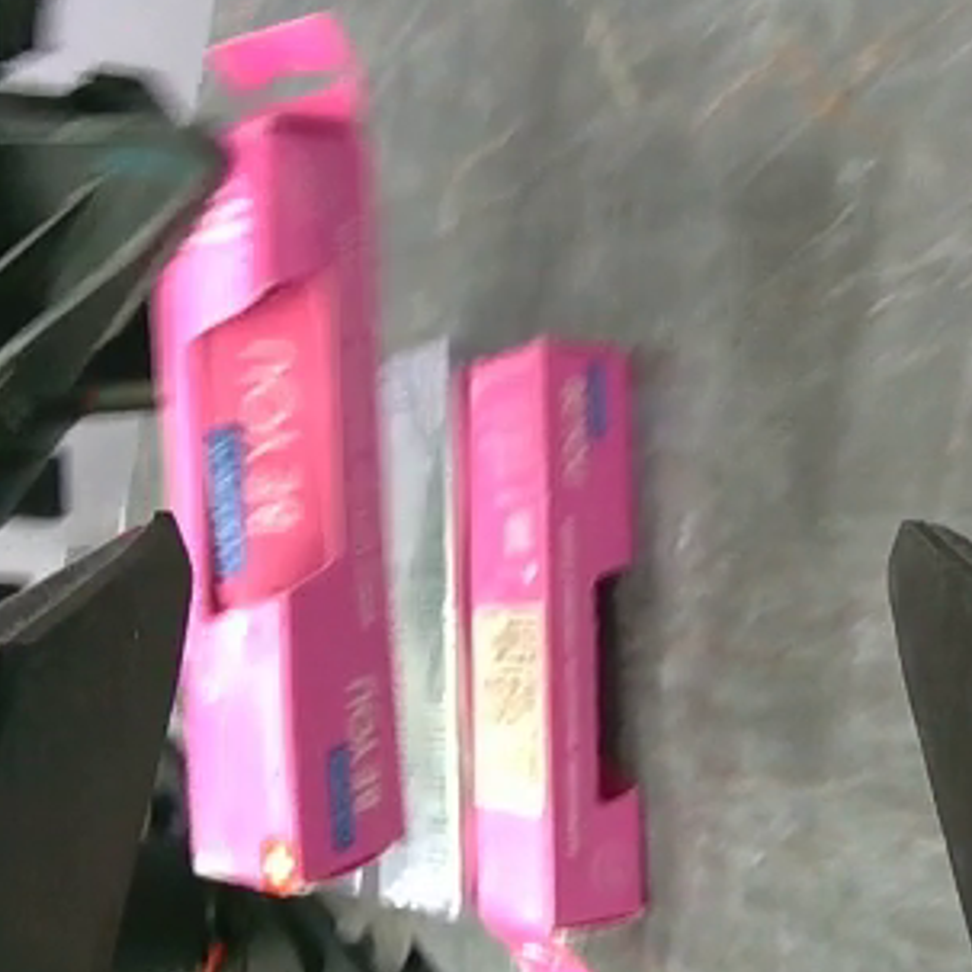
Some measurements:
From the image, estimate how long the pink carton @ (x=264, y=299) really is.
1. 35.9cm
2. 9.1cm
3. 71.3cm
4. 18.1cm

4

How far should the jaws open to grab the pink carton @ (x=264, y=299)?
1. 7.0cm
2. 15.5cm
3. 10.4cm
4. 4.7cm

4

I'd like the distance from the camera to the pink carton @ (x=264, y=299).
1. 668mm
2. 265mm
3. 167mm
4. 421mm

2

